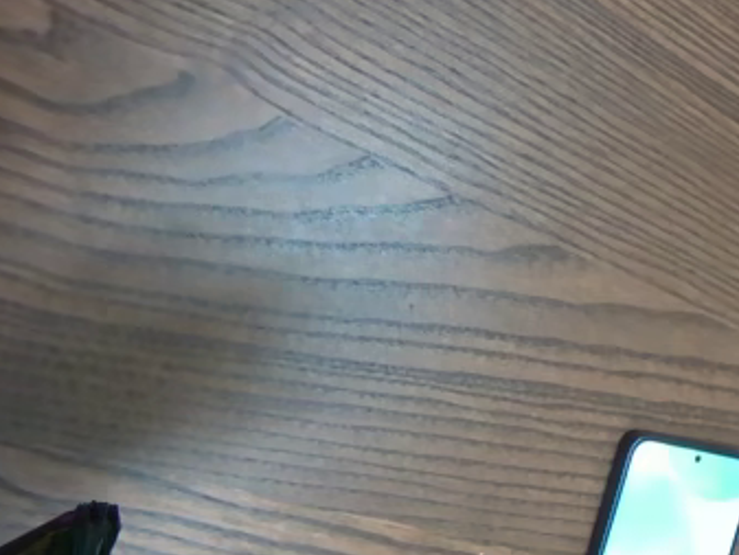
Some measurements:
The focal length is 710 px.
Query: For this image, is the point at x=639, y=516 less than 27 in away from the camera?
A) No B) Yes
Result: B)
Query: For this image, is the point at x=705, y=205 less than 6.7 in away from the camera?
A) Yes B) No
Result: B)
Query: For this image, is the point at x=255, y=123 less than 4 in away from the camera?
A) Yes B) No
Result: B)
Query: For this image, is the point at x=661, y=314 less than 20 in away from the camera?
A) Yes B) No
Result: A)
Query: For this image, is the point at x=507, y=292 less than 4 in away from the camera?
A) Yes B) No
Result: B)
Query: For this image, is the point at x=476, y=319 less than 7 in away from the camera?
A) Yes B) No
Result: B)
